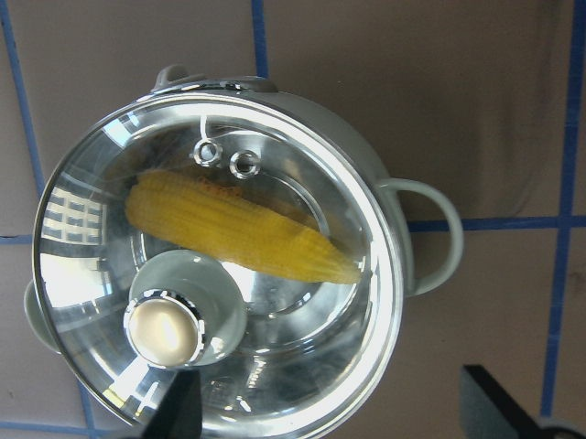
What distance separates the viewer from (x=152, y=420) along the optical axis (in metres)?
0.112

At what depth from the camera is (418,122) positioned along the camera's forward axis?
347 millimetres

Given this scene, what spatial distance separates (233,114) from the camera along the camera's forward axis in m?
0.248

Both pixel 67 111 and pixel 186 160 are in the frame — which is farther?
pixel 67 111

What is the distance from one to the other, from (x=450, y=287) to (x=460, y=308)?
0.022 metres

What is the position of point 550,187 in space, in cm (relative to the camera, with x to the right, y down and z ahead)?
(20.4, -2.3, 34.1)

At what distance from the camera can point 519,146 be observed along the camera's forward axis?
0.337 m

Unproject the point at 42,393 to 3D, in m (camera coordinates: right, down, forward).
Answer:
(-0.301, 0.209, 0.495)

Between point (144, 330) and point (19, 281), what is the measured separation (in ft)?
1.114

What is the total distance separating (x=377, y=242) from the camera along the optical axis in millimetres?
245

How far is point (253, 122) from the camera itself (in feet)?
0.811

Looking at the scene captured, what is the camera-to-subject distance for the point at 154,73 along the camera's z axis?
1.235 feet

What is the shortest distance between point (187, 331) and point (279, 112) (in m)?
0.127

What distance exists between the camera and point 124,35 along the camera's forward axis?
37.3cm

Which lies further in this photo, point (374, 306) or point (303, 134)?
point (374, 306)

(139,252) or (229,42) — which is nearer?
(139,252)

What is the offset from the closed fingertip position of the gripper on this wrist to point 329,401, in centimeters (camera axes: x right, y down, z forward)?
(0.9, 6.0, 11.7)

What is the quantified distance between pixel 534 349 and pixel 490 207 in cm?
13.8

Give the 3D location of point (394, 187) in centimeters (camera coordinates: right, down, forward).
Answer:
(5.6, -1.7, 24.7)

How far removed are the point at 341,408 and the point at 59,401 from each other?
39.1 centimetres

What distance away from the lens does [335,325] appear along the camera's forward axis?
0.329 m

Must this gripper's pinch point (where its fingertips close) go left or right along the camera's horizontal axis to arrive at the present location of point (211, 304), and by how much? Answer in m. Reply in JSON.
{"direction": "left", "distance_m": 0.056}

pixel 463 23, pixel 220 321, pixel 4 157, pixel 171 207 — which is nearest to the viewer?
pixel 220 321

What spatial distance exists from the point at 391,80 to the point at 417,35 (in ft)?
0.127

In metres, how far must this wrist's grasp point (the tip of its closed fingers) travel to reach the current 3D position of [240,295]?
0.085

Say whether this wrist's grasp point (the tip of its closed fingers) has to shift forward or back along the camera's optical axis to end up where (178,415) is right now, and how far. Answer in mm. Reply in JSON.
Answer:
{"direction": "back", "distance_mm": 43}

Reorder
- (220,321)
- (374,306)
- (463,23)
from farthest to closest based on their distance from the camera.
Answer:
(463,23), (374,306), (220,321)
